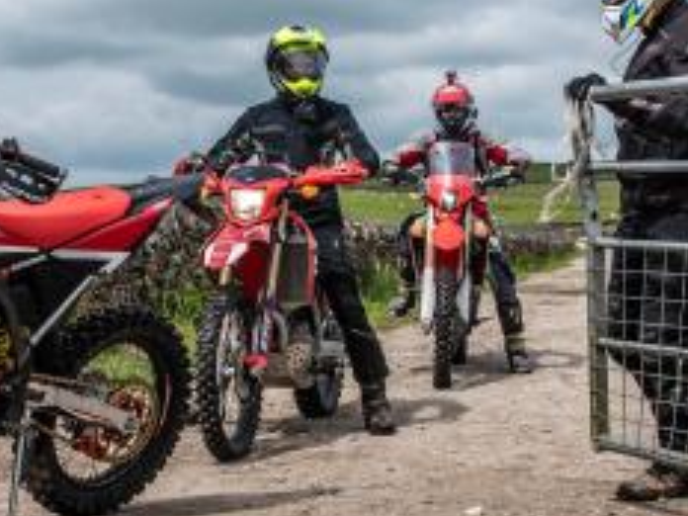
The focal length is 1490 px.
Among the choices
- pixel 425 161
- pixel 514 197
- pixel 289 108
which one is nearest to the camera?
pixel 289 108

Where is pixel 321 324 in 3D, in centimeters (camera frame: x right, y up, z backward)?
(-13, -38, -854)

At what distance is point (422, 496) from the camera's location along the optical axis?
639 centimetres

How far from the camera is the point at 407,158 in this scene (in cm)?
1040

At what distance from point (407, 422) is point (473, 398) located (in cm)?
101

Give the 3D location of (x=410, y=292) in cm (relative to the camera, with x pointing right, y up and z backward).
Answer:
(57, -29, -1311)

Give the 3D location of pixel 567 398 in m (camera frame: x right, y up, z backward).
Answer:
(1.37, -0.87, -9.49)

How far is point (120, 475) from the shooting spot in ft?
20.1

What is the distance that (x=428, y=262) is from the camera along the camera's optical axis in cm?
979

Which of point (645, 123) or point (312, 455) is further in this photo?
point (312, 455)

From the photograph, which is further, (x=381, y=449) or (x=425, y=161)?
(x=425, y=161)

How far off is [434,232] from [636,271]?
346 cm

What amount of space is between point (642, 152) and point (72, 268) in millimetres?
2444

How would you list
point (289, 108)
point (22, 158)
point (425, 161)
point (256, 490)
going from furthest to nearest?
point (425, 161), point (289, 108), point (256, 490), point (22, 158)

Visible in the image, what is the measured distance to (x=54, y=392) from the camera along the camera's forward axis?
566cm

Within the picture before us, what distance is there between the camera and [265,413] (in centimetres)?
912

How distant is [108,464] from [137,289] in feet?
27.8

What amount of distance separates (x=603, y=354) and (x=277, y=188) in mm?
1867

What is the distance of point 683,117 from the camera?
607 cm

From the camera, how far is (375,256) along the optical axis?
2184cm

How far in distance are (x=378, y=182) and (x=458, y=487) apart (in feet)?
9.73

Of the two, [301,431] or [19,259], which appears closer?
[19,259]

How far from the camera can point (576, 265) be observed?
27.9 metres
